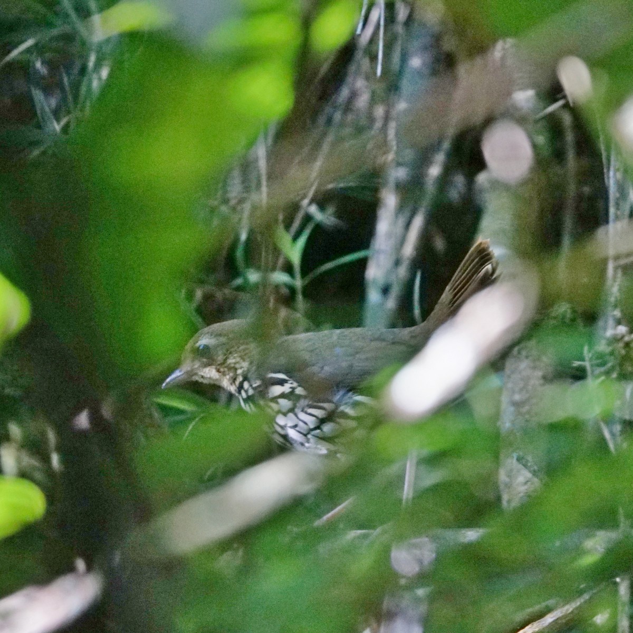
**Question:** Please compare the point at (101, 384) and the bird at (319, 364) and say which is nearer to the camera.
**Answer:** The point at (101, 384).

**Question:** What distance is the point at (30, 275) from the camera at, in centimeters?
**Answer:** 24.1 cm.

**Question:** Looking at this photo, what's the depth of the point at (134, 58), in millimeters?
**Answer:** 235 mm.

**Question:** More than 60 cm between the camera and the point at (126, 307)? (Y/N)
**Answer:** N.

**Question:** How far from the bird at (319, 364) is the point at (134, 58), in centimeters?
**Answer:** 35.2 cm.

